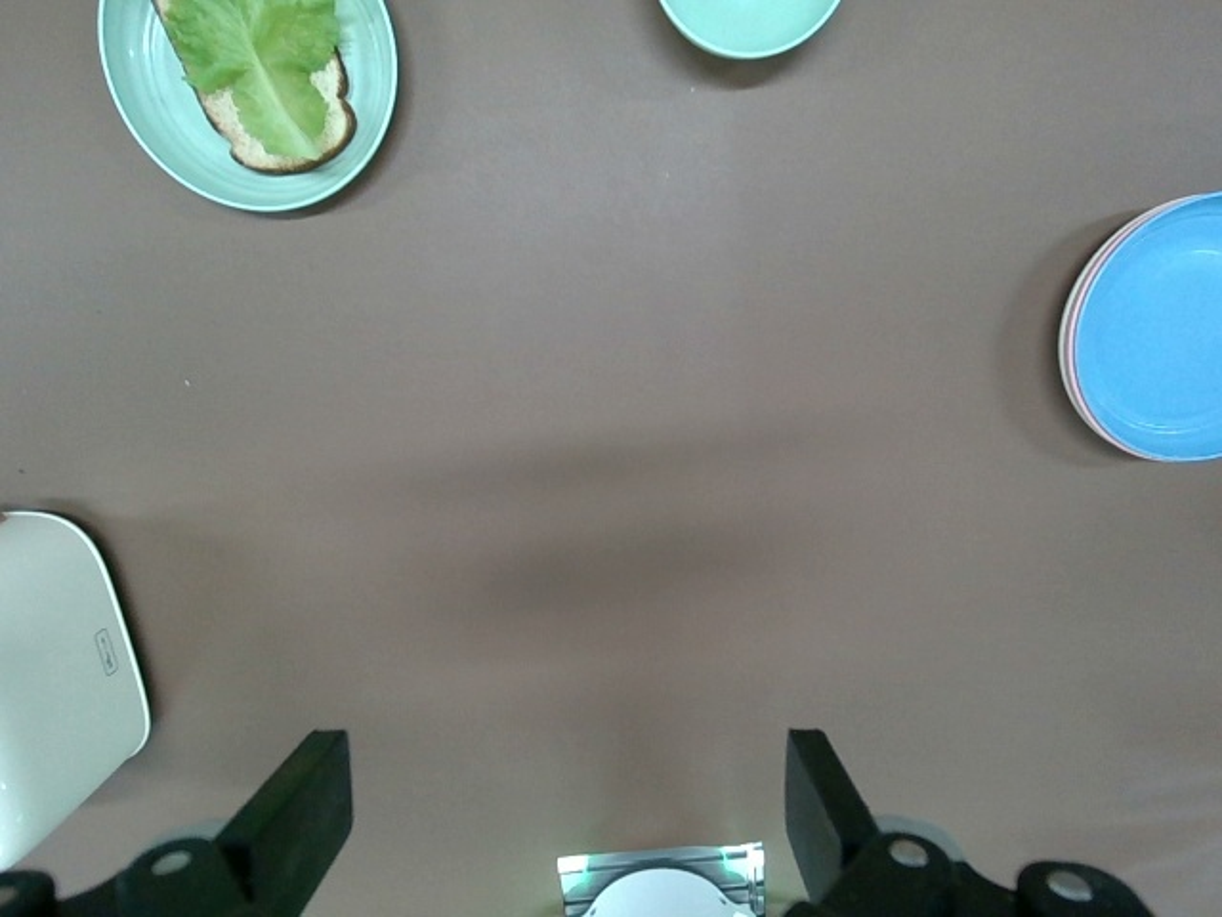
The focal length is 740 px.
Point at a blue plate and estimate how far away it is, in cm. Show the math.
Position in the image: (1161, 323)
Endpoints: (1139, 216), (1139, 457)
Apparent size = 457 - 216 = 241 px
True size: about 18.4 cm
Depth = focal length * true size / apparent size = 740 * 18.4 / 241 = 56.5 cm
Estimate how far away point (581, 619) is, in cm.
63.1
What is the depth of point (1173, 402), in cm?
58.6
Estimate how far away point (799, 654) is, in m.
0.644
